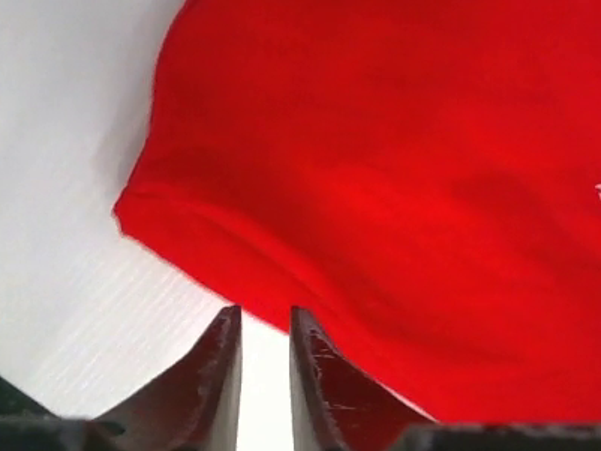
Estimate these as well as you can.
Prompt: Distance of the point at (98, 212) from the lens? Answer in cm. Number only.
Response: 20.8

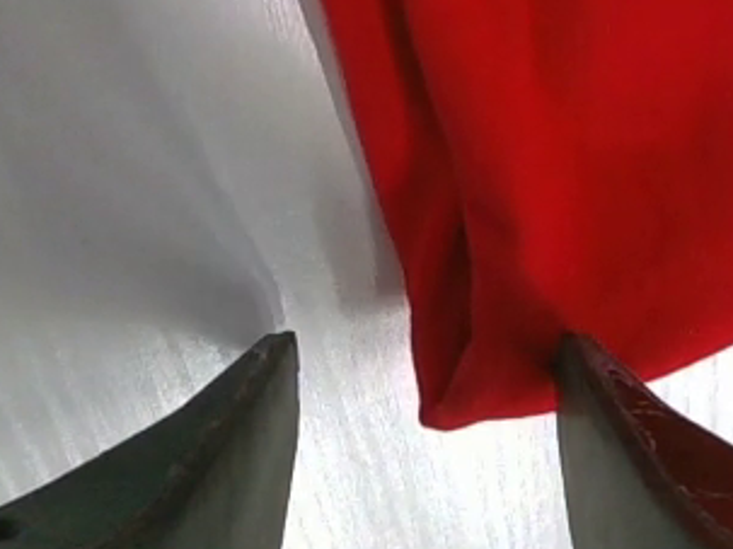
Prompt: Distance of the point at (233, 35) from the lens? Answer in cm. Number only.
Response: 12.0

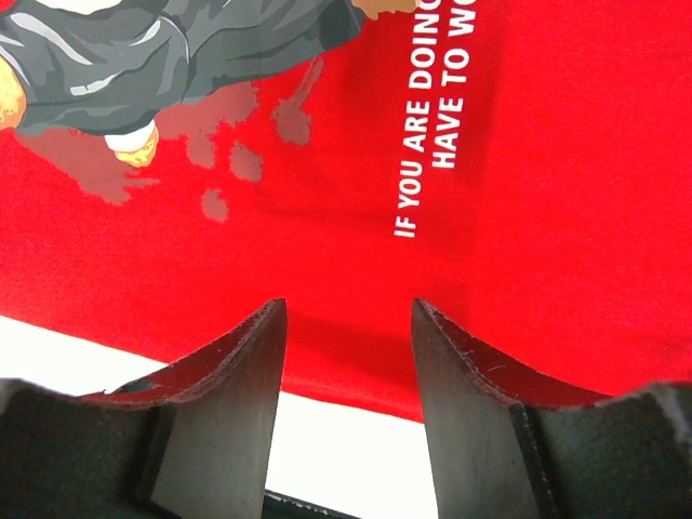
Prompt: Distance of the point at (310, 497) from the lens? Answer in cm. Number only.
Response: 27.3

